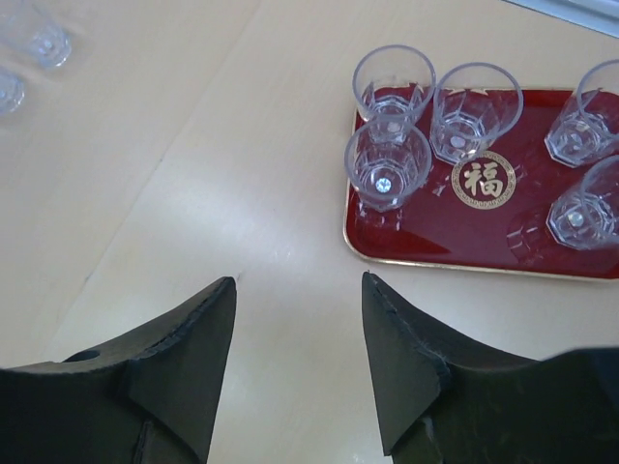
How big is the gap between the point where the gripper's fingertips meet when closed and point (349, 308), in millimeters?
196

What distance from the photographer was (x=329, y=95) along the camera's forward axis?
38.0 cm

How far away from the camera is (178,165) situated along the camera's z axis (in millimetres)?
388

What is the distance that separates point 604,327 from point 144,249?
1.347ft

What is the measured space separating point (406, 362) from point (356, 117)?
1.048ft

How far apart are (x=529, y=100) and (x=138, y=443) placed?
39.0cm

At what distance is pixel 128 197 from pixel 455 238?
32.0cm

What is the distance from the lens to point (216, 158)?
384 millimetres

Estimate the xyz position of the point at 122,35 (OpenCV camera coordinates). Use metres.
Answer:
(-0.216, -0.228, 0.432)

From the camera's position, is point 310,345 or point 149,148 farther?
point 149,148

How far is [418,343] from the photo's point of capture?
8.0cm

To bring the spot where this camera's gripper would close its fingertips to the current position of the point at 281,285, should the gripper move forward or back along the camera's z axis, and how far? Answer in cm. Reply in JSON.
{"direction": "forward", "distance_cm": 19.9}

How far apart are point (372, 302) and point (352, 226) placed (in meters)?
0.221

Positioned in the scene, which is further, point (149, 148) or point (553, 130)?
point (149, 148)

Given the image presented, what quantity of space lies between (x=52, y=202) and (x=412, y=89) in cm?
38.2

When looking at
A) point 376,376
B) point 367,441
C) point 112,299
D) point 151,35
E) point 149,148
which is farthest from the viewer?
point 151,35

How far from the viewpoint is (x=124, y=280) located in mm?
371

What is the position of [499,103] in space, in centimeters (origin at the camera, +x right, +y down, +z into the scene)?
(16.4, -11.4, 33.1)

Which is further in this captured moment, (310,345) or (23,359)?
(23,359)

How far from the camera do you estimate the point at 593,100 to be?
0.311 meters

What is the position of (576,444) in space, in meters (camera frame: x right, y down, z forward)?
(0.024, 0.019, 0.035)

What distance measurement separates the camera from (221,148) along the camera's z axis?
1.263 feet

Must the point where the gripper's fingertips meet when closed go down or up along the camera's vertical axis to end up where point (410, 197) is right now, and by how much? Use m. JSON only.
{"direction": "up", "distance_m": 0.052}

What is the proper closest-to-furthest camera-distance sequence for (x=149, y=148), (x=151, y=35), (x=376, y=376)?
1. (x=376, y=376)
2. (x=149, y=148)
3. (x=151, y=35)

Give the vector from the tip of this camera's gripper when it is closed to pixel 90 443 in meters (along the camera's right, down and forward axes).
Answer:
(-0.028, 0.013, -0.092)

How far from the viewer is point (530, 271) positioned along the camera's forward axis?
31.7 cm

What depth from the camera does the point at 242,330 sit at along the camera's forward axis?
13.59 inches
